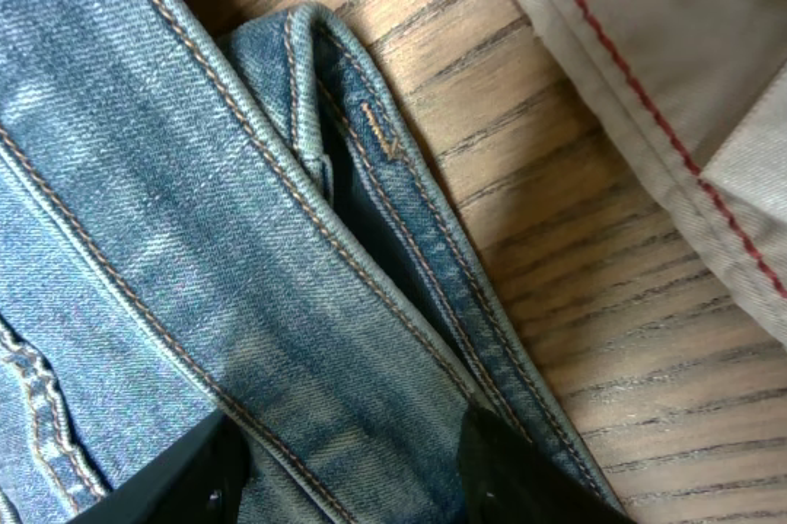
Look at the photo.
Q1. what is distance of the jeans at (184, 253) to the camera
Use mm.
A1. I'd say 87 millimeters.

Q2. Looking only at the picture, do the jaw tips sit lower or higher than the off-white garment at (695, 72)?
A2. In the picture, the jaw tips appear lower than the off-white garment at (695, 72).

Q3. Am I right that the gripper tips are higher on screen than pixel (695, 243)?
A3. No.

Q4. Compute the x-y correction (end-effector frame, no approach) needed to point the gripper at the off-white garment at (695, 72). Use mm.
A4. That's 47 millimeters to the right and 68 millimeters up.

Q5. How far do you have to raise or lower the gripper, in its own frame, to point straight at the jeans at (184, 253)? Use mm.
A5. The up/down offset of the jeans at (184, 253) from the tool axis, in gripper coordinates, is 36 millimeters up.

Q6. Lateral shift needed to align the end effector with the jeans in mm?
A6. Looks like 31 millimeters to the left.

